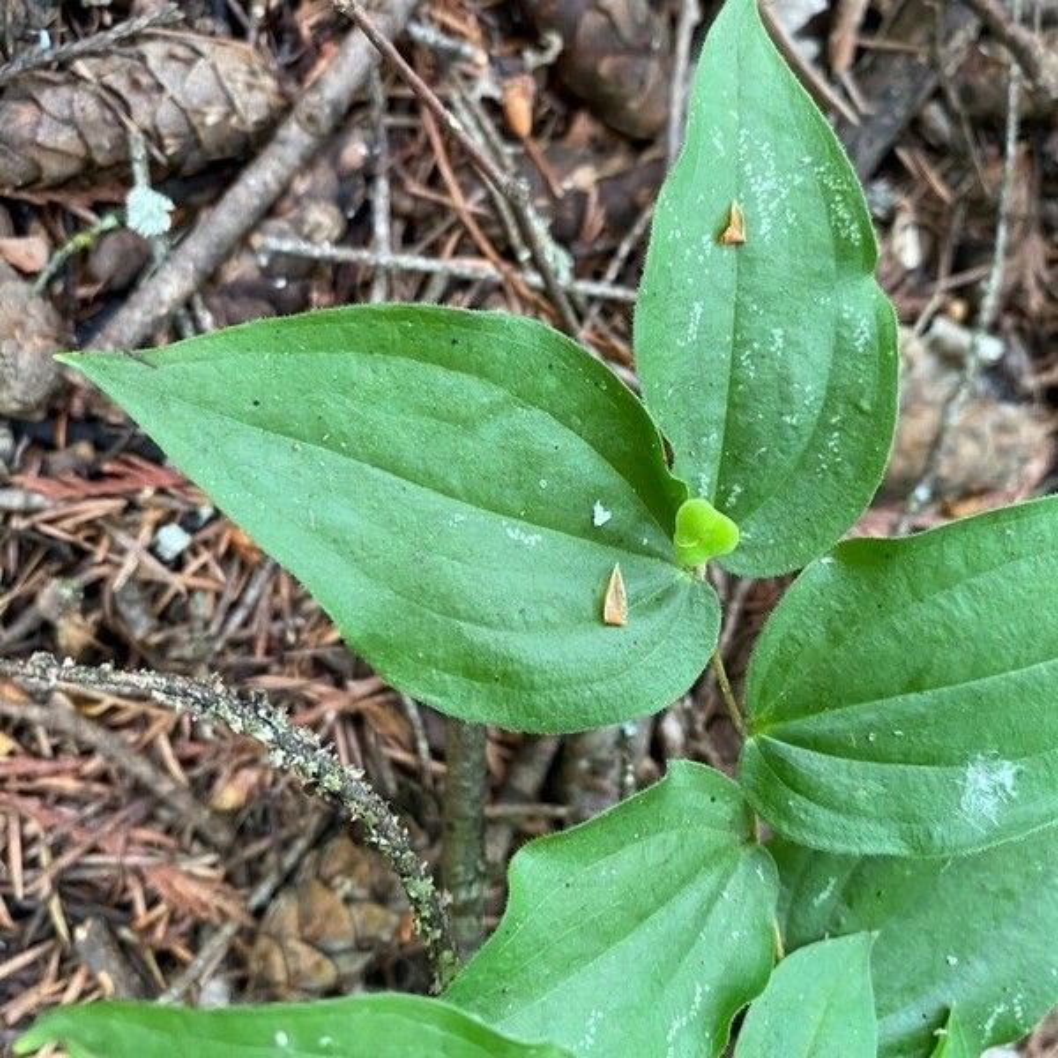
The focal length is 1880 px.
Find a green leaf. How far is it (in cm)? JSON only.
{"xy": [445, 501], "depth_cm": 26.8}
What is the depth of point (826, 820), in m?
0.28
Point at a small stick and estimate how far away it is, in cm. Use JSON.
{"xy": [438, 265], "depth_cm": 33.1}
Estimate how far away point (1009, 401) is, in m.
0.37
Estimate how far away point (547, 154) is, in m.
0.34
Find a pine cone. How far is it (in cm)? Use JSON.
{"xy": [327, 924], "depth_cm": 32.3}
